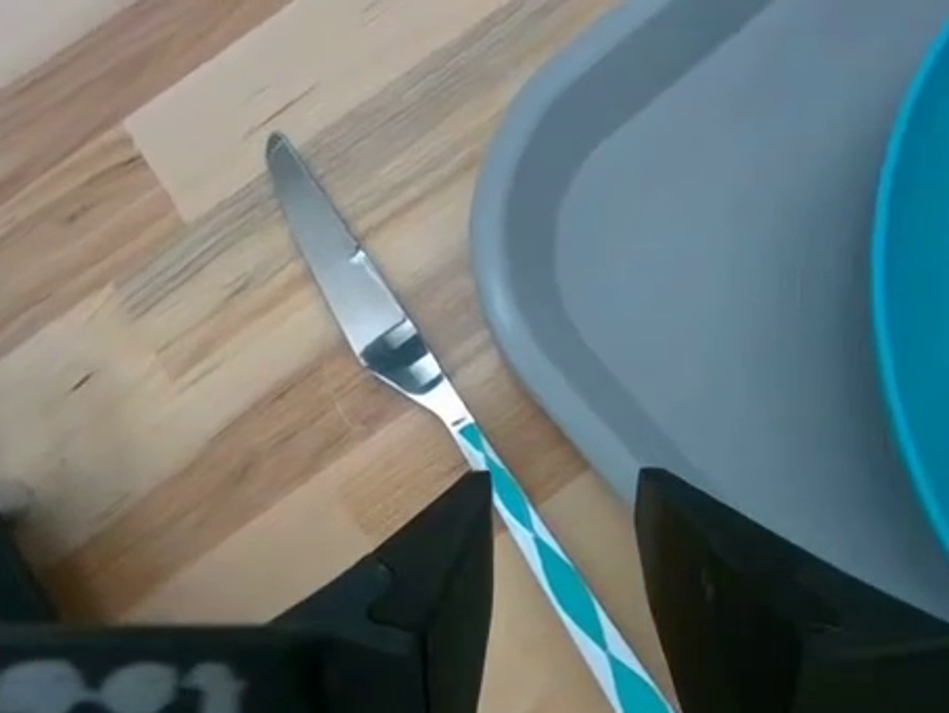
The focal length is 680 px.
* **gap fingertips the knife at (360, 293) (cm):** 11.7
